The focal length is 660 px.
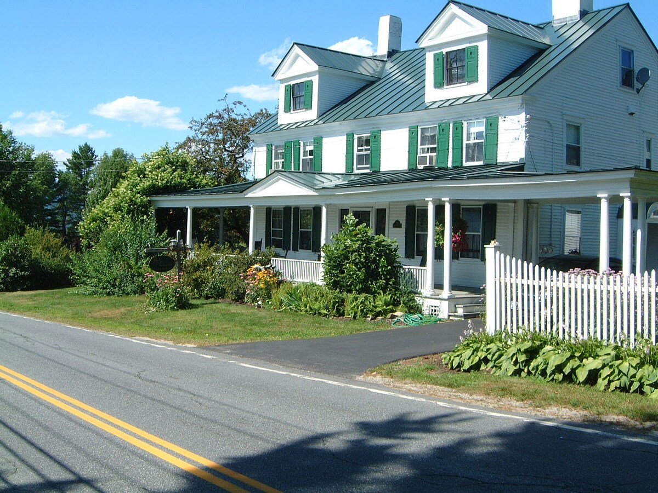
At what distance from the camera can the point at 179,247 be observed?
21500 mm

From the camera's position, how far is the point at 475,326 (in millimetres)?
15688

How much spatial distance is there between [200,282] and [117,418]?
15.4 meters

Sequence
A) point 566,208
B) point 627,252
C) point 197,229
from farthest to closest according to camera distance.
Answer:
point 197,229 → point 566,208 → point 627,252

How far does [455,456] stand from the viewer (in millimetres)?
5988

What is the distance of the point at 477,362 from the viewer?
33.7ft

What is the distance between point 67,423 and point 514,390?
554 cm

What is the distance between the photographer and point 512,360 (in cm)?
977

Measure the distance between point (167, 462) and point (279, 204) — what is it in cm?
1798

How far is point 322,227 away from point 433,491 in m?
15.8

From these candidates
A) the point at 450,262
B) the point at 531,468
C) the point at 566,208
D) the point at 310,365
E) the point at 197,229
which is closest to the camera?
the point at 531,468

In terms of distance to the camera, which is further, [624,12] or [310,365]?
[624,12]

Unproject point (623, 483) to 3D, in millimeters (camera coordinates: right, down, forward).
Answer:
(2383, 1922, 5305)

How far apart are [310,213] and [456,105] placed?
7.95m

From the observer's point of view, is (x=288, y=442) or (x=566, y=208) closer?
(x=288, y=442)

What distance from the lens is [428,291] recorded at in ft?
58.2

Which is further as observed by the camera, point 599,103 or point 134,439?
point 599,103

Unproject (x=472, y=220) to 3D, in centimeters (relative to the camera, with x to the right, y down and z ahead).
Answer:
(447, -81, 2036)

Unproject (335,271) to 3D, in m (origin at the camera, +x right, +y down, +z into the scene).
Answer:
(0.18, 0.72, 18.55)

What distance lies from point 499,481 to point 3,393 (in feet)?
21.6

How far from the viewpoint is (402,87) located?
24.9 m

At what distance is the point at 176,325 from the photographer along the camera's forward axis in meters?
17.3

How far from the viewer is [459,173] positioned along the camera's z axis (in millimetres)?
18234
